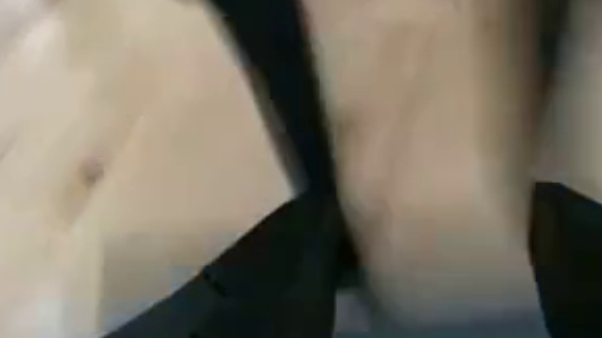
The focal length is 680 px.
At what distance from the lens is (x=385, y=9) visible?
292 mm

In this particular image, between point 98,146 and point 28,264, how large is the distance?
1.99 inches

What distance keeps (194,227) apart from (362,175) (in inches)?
2.46

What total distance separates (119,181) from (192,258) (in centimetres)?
4.5

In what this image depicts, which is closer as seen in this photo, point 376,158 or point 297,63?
point 297,63

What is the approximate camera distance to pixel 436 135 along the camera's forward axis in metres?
0.25

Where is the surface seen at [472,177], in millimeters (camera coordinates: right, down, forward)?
(62, 3, 242)

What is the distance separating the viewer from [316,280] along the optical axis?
9.0cm

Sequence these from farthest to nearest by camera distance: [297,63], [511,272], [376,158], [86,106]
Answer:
1. [86,106]
2. [376,158]
3. [511,272]
4. [297,63]

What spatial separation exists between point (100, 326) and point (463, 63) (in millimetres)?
165

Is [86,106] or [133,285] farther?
[86,106]

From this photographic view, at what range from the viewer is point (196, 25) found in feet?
0.98

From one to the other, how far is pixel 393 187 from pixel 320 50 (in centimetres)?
7.4

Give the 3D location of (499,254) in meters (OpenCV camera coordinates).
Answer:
(0.067, 0.028, 0.225)

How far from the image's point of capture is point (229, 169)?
10.11 inches

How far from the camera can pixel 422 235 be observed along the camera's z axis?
232 millimetres

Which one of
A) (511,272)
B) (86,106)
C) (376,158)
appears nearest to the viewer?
(511,272)

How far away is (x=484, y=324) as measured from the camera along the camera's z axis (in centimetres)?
21.4

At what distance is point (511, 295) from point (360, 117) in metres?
0.09

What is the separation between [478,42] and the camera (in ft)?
0.90

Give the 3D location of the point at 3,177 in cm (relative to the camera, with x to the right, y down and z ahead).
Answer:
(-11.1, 0.2, 26.7)

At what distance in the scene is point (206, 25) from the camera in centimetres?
29.9
